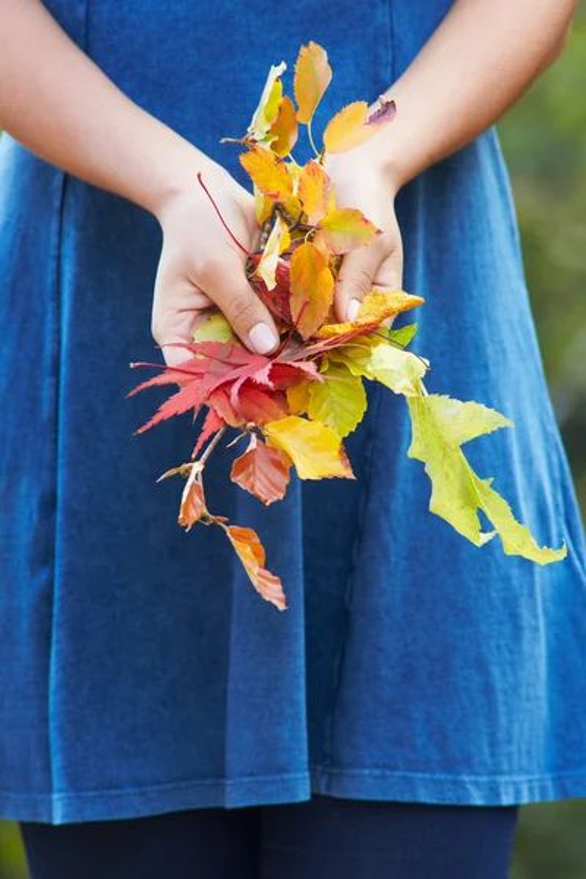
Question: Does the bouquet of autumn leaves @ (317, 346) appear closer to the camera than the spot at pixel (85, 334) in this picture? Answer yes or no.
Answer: Yes.

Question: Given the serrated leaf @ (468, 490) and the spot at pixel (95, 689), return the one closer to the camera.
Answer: The serrated leaf @ (468, 490).

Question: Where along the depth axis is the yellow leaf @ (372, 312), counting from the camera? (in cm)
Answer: Close to 131.4cm.

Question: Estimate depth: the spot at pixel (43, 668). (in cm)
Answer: It's about 155.3cm away.

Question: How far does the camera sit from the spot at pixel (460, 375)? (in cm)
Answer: About 156.0cm from the camera.

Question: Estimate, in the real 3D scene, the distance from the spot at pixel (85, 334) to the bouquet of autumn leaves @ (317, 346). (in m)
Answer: About 0.287m.

